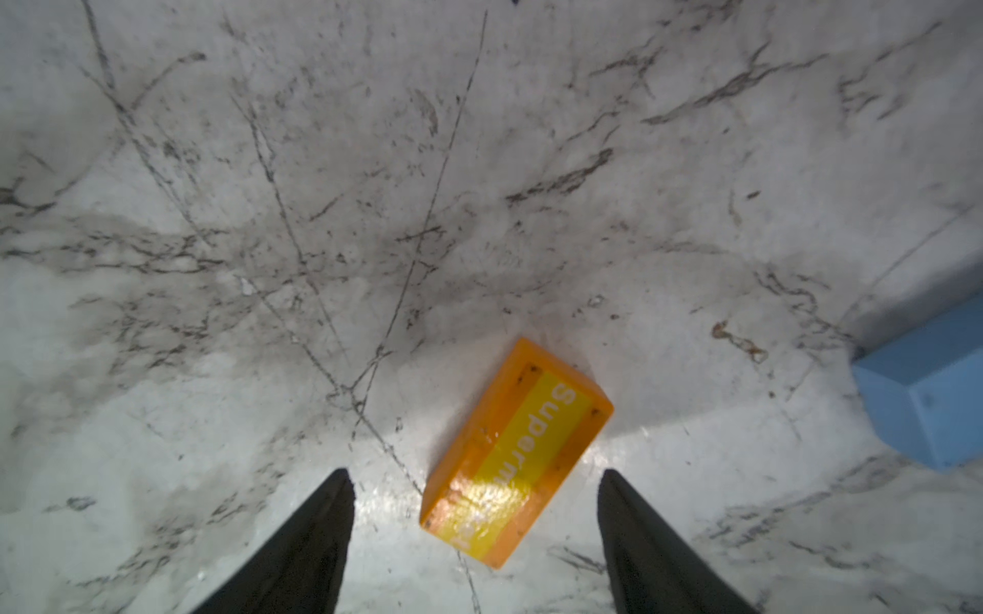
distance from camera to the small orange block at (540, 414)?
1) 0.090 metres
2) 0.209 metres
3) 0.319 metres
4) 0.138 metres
1)

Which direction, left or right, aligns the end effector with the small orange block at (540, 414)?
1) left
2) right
2)

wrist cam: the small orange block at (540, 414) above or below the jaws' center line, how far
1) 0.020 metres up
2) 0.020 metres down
1)

